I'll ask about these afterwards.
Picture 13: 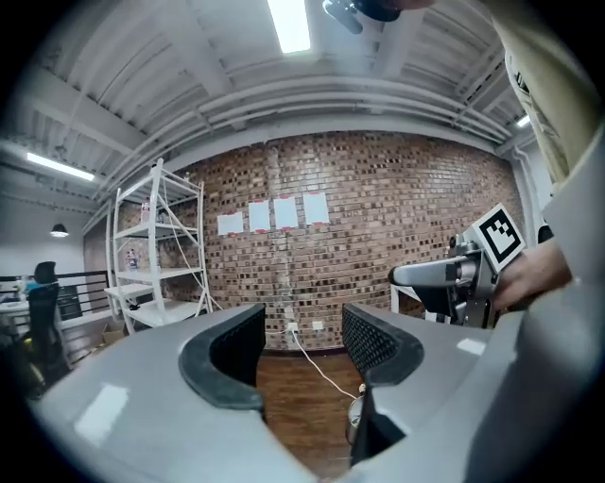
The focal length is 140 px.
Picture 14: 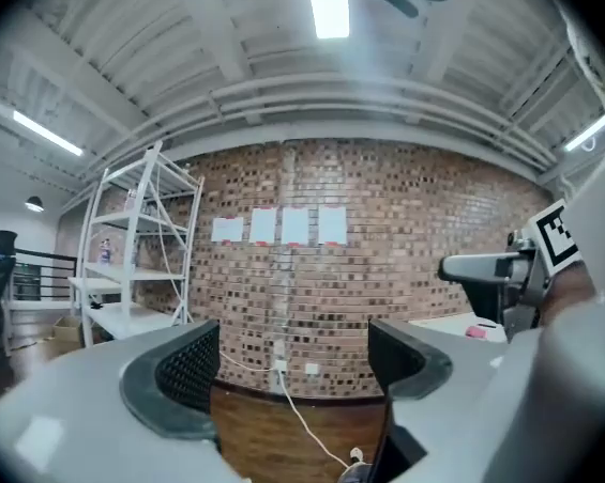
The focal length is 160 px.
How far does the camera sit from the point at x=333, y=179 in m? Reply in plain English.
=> The camera is 1.32 metres from the point at x=333, y=179.
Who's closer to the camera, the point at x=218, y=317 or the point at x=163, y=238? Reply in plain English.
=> The point at x=218, y=317, it seems.
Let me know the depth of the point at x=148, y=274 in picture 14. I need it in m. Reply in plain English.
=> Its depth is about 0.92 metres.
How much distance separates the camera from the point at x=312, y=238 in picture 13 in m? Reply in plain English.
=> Approximately 1.30 metres.
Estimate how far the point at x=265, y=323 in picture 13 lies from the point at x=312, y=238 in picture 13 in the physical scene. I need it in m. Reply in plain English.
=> Just about 0.97 metres.
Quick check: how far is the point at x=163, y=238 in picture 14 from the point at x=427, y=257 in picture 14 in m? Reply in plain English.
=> The distance is about 2.51 metres.
